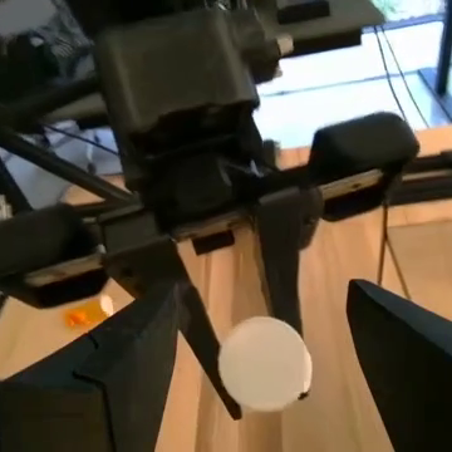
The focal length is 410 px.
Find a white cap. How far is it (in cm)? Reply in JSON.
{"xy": [264, 358], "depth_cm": 11.6}
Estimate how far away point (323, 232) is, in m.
0.59
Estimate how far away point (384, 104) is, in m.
2.46
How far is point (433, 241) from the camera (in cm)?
34.3
